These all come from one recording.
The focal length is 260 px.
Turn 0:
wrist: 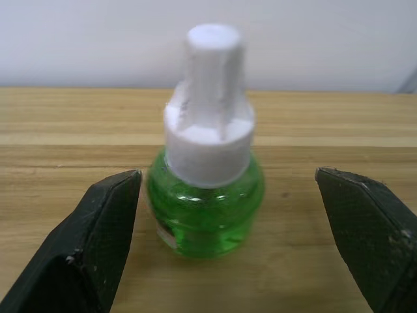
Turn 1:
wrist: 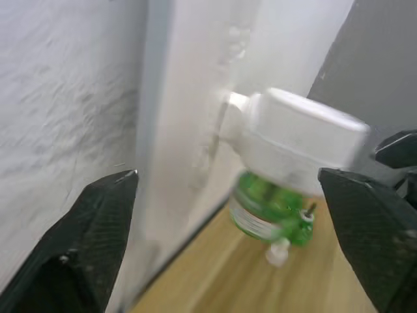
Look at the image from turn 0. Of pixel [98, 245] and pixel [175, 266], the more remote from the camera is pixel [175, 266].
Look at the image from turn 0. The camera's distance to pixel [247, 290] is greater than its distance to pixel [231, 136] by 1 inch.
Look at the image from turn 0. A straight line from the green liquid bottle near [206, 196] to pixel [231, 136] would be 1 inch long.
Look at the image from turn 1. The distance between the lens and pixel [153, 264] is 11 inches.
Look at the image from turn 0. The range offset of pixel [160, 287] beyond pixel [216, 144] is 1 inch.
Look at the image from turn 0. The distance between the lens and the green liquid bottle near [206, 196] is 3 inches.
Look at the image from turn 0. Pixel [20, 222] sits 4 inches from the camera.
